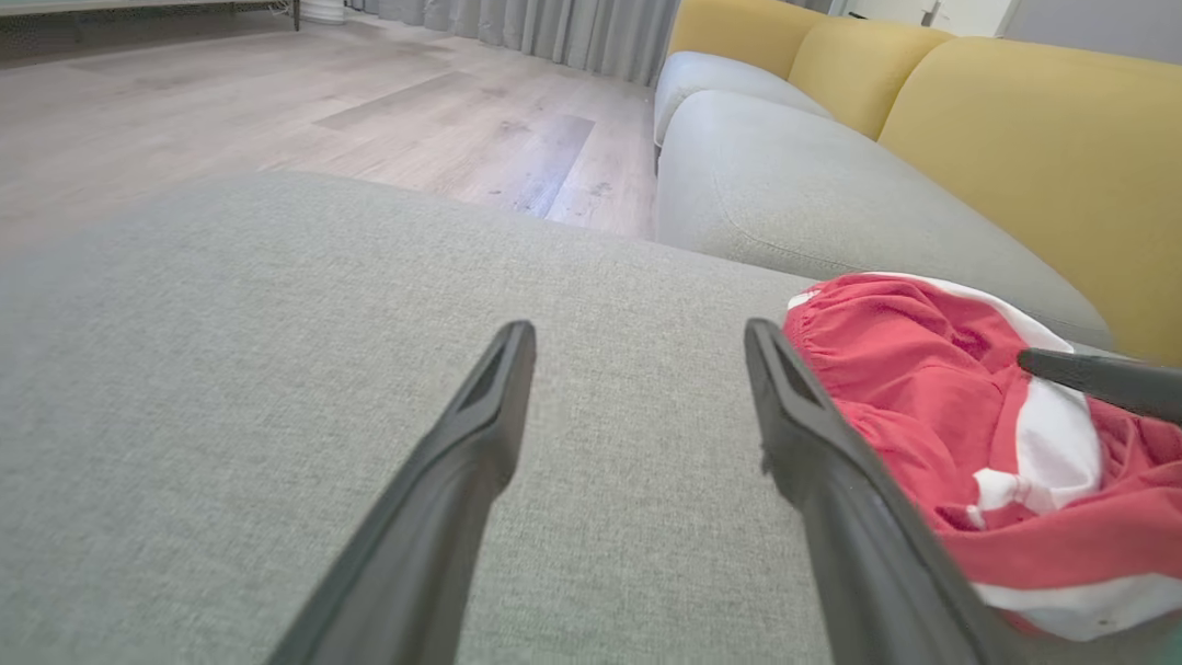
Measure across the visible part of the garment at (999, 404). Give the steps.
Actual size ~ 17.6 cm
Endpoints: (901, 275), (1160, 615)
Size in the image = sqrt((1160 - 901)**2 + (615 - 275)**2) = 427 px
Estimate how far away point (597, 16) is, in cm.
333.8
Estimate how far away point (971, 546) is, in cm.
16.0
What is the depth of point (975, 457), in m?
0.207
